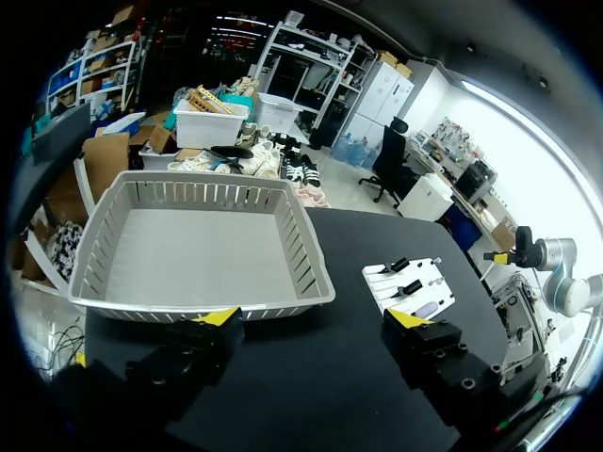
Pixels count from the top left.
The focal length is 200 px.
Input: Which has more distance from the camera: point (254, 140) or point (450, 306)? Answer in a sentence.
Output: Point (254, 140) is more distant.
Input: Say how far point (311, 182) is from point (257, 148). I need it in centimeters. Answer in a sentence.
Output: They're about 31.6 cm apart.
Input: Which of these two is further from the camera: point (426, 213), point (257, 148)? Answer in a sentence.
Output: The farther one is point (426, 213).
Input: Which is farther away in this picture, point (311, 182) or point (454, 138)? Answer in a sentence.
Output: The farther one is point (454, 138).
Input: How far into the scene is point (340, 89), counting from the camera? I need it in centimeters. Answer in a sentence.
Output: I'd estimate 261.0 cm.
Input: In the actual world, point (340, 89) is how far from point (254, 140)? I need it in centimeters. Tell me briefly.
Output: Around 254.8 cm, point to point.
